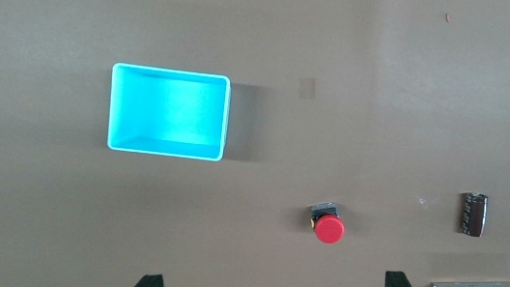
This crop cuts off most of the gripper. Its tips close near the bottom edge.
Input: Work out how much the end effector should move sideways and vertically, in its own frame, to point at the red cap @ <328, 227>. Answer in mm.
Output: right 47 millimeters, then down 82 millimeters
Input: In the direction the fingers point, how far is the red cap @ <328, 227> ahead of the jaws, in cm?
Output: 32.7 centimeters
